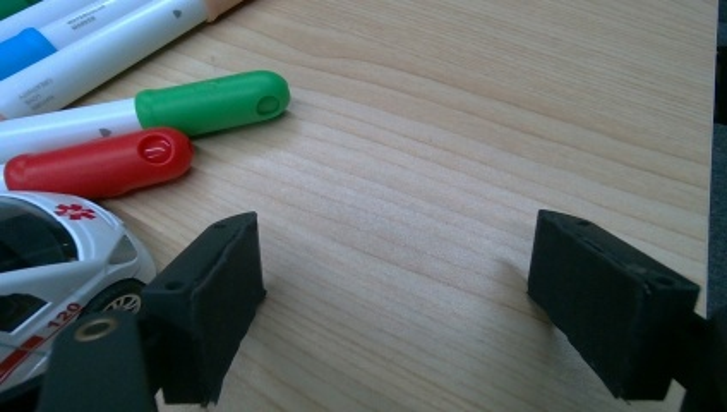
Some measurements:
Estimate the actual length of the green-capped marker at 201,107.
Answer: 1.9 in
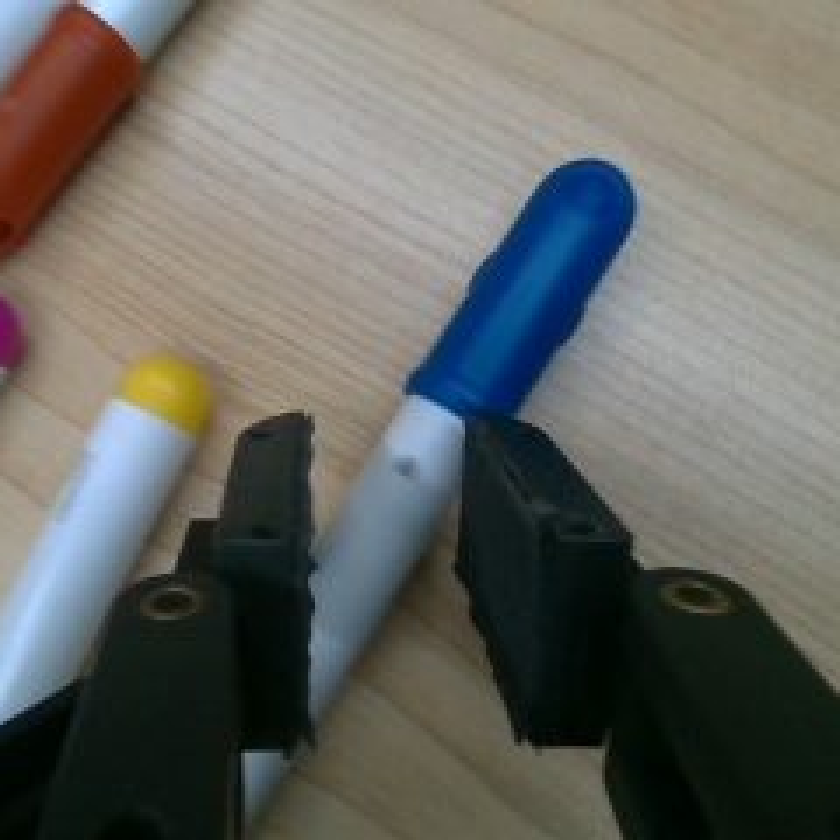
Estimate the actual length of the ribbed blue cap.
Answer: 1.5 in
